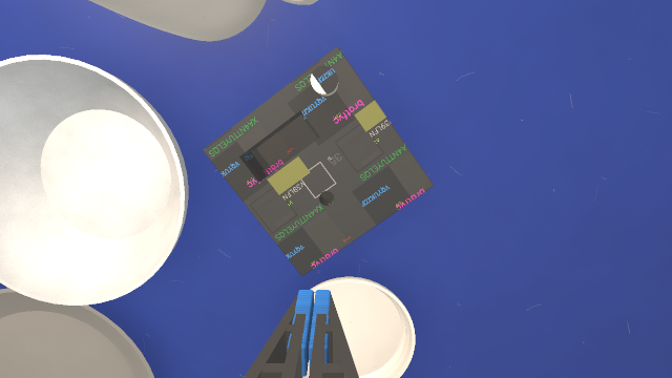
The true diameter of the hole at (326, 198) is 0.9 cm.
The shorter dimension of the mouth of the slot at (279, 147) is 1.8 cm.
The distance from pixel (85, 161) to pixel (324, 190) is 18.0 cm.
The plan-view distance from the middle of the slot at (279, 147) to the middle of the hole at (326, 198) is 3.9 cm.
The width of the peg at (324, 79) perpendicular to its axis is 1.3 cm.
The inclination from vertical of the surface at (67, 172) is 90°.
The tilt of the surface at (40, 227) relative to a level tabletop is 51°.
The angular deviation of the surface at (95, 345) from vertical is 90°.
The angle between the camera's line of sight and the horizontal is 79°.
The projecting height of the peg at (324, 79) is 2.1 cm.
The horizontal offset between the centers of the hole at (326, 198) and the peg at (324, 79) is 6.3 cm.
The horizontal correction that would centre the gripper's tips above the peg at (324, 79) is 8.8 cm.
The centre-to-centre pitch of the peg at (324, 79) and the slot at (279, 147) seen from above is 4.3 cm.
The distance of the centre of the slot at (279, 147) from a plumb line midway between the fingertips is 5.9 cm.
